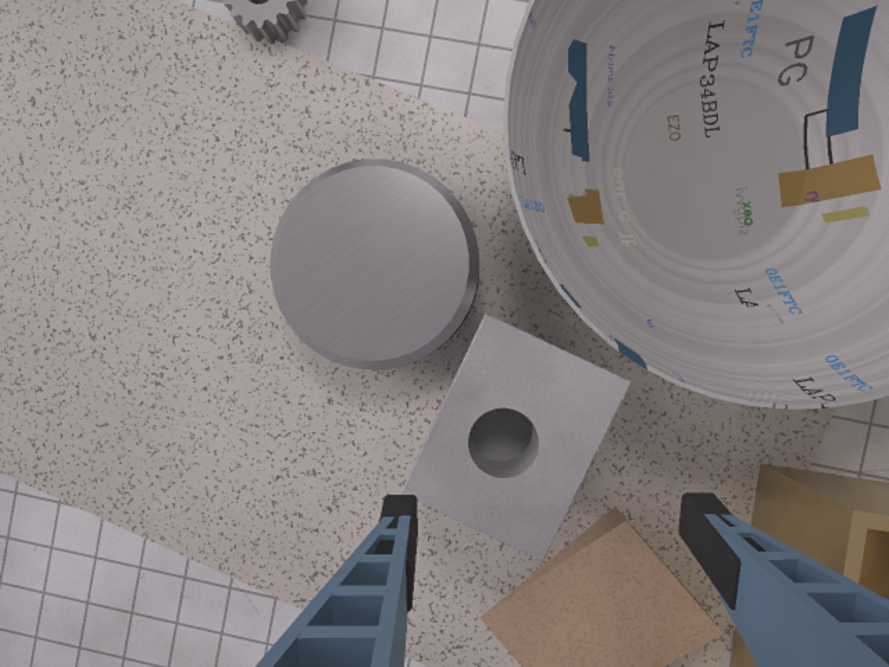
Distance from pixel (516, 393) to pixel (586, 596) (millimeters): 123
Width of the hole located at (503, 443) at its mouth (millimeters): 22
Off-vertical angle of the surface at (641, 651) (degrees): 77
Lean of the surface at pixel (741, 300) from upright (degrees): 48
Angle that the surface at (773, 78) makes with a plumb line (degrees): 50
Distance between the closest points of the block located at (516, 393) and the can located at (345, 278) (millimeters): 6
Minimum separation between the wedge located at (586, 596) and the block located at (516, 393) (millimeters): 31
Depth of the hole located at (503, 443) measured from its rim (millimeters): 23
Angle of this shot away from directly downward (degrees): 4
